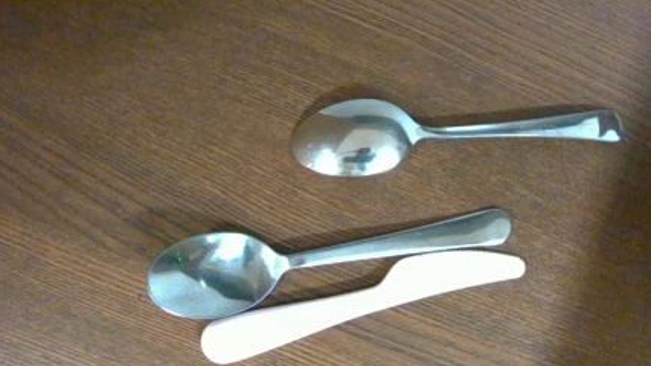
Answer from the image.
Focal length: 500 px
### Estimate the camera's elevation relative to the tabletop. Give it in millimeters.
263 mm

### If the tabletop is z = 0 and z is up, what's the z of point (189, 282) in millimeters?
24 mm

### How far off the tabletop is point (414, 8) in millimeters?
0 mm

